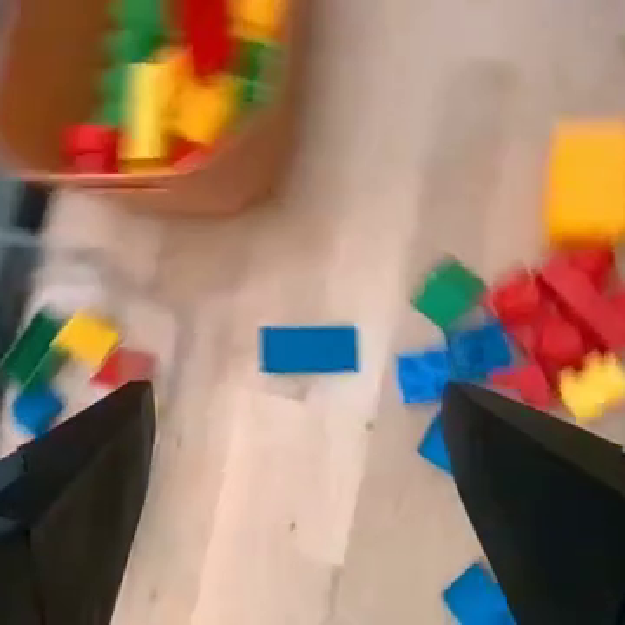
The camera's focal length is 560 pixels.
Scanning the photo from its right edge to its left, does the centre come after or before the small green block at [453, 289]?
After
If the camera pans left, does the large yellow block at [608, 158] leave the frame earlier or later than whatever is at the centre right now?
Earlier
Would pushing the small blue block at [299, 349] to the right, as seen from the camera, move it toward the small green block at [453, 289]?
Yes
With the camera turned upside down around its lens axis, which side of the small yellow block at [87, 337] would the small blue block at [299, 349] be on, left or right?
Left
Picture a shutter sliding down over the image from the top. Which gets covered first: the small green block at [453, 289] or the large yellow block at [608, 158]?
The large yellow block
